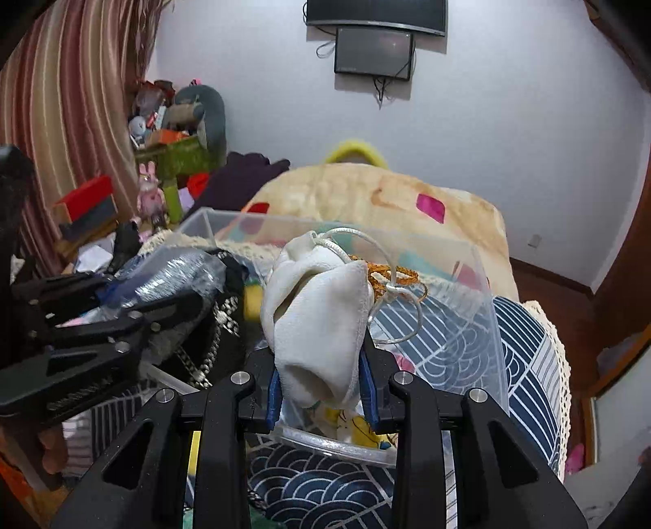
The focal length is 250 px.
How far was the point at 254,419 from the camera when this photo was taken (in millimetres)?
62

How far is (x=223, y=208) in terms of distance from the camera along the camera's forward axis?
65.3cm

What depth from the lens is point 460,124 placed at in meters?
1.026

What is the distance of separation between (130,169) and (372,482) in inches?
74.48

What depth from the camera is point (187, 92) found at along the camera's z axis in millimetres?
1234

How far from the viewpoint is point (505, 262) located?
526mm

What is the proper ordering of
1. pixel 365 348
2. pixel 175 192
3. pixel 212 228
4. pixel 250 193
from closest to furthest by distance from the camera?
pixel 365 348 → pixel 212 228 → pixel 250 193 → pixel 175 192

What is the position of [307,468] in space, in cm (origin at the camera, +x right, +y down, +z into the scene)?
(-0.7, 12.5, 12.2)

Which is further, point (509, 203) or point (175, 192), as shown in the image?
point (509, 203)

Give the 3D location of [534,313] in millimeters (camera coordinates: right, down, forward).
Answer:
(252, 51, 212)

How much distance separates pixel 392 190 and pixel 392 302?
0.486m

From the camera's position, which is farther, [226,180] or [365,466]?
[226,180]

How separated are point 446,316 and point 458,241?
2.87 inches

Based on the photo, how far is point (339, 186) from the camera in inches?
25.23

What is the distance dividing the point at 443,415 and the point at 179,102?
6.471 ft

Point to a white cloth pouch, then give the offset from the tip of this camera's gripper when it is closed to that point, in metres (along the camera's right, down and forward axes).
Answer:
(317, 318), offset (-0.001, -0.021, -0.048)

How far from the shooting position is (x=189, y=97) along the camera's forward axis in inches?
48.45

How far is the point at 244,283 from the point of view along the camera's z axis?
170mm
